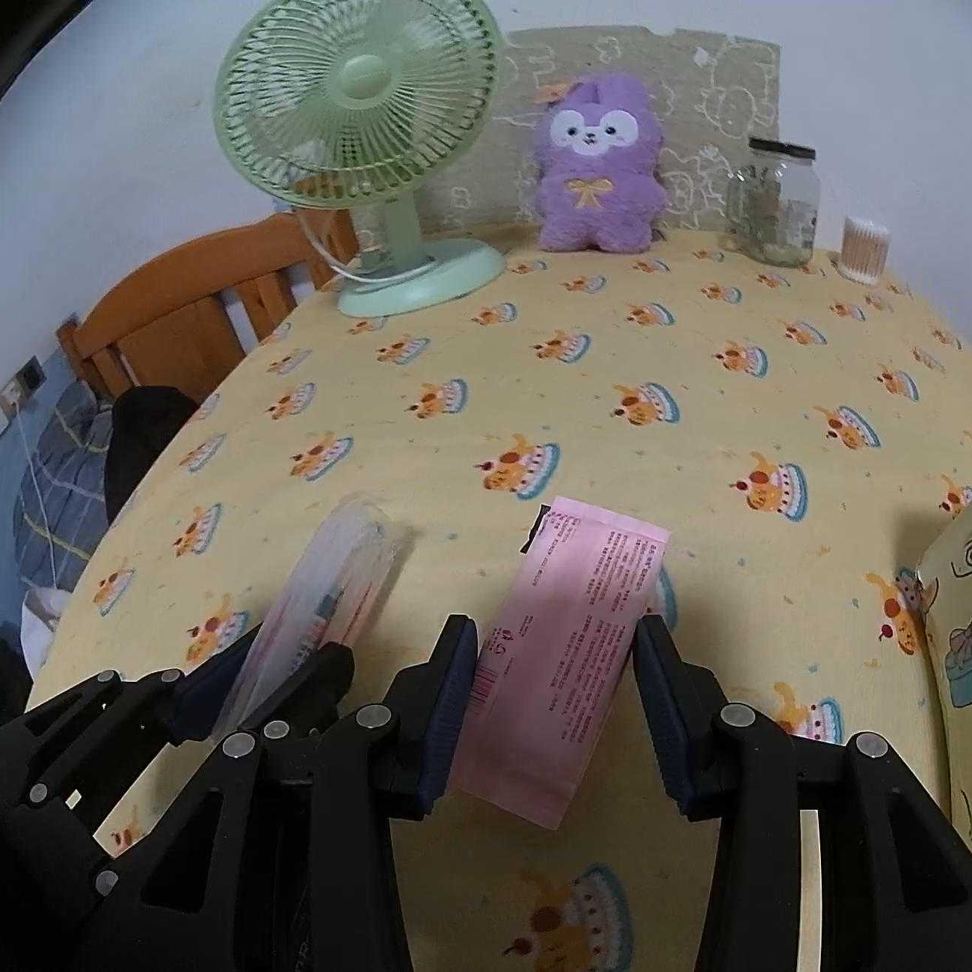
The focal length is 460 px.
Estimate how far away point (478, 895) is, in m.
0.10
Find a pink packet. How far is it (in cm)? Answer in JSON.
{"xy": [555, 649], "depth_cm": 11.6}
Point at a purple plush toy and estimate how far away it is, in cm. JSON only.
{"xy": [597, 146], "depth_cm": 34.6}
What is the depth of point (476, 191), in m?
0.47
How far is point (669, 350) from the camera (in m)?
0.27
